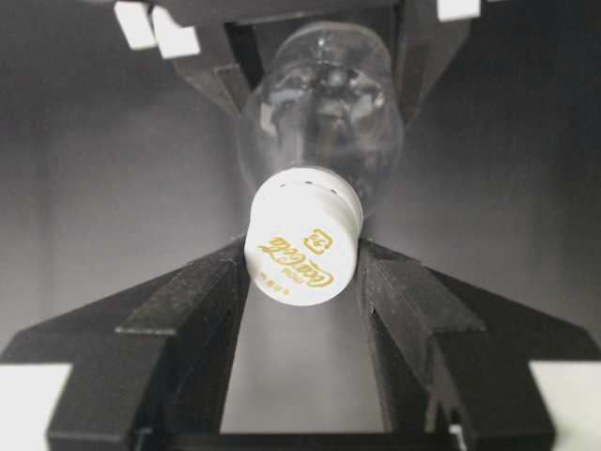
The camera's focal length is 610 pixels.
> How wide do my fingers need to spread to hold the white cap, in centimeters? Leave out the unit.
2.9
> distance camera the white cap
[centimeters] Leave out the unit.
15.7
